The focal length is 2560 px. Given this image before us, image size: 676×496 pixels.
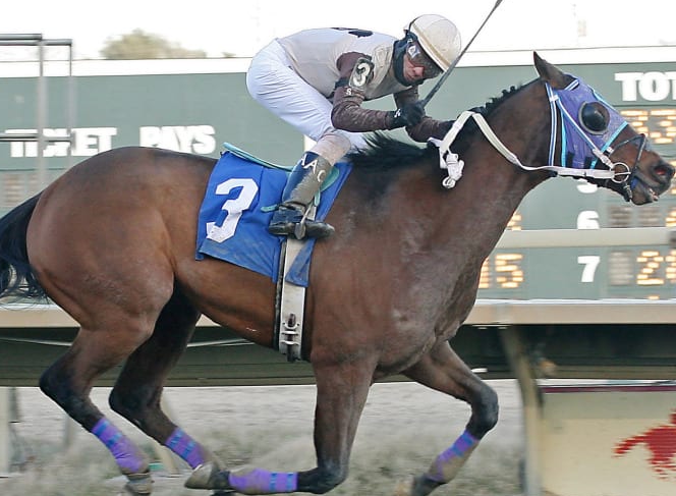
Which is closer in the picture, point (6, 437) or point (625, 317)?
point (625, 317)

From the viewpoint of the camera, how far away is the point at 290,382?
12.8m

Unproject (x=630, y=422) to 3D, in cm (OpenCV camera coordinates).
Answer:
(141, 84, 1238)

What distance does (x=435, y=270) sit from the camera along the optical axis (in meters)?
9.73

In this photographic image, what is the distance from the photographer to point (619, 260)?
21.7 meters

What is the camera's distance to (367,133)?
10.6 m

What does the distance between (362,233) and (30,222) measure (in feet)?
4.98

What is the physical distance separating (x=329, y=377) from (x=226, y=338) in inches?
117

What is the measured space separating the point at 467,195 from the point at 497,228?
182 mm

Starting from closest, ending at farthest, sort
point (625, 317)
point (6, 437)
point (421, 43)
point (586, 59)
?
1. point (421, 43)
2. point (625, 317)
3. point (6, 437)
4. point (586, 59)

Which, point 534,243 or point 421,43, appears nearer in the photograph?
point 421,43

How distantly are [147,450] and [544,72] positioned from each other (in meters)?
5.84

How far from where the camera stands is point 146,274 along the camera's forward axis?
32.7ft

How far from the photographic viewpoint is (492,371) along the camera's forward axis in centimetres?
1293

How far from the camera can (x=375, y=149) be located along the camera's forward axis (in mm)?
10287

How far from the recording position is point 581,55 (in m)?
22.8

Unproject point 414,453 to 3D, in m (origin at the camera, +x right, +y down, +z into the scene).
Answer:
(0.44, 1.18, 14.68)

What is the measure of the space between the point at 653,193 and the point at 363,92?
1.19 m

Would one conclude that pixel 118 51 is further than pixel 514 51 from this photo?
Yes

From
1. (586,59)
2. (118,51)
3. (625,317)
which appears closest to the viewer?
(625,317)

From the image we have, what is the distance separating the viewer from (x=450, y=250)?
980 cm

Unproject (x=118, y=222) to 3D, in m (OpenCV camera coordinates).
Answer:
(-0.86, -0.10, 10.03)

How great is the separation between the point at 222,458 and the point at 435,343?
5292mm
